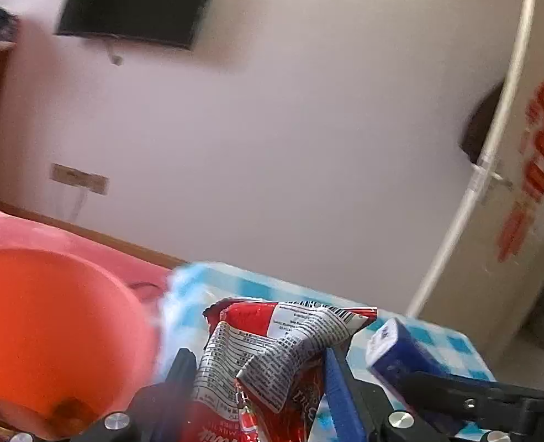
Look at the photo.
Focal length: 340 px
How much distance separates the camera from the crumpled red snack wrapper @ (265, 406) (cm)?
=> Close to 10 cm.
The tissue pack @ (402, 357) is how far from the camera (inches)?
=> Depth: 6 in.
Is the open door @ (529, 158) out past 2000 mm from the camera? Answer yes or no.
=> No.
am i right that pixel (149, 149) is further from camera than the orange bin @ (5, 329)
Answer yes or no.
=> Yes.
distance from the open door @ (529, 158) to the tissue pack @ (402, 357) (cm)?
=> I'd say 149 cm.
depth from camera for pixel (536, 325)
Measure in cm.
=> Estimated at 277 cm.
